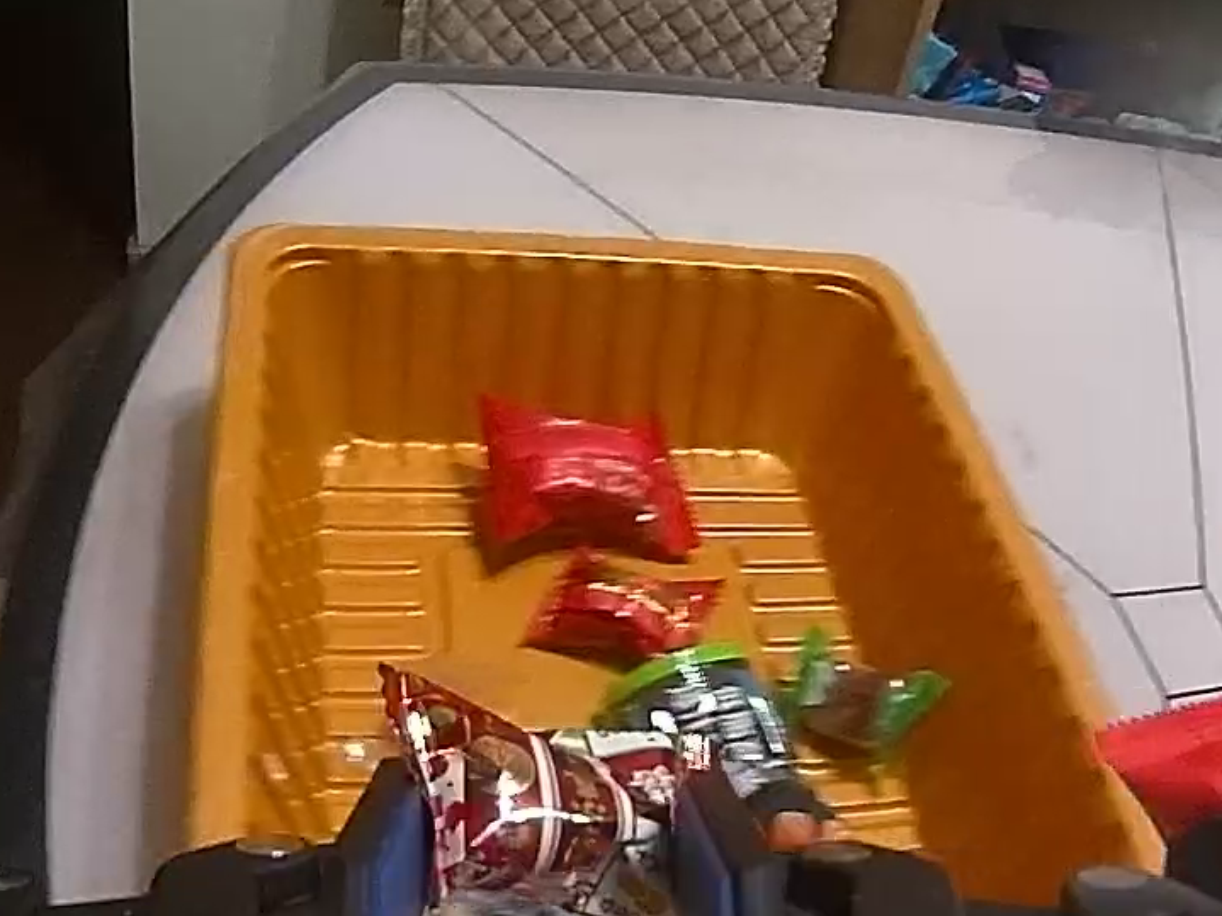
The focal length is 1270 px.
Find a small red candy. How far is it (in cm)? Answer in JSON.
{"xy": [585, 480], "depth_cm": 37.4}
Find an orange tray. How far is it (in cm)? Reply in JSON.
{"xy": [848, 495], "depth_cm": 39.9}
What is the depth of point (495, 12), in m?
1.17
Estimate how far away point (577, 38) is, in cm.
119.9
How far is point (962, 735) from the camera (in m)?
0.33
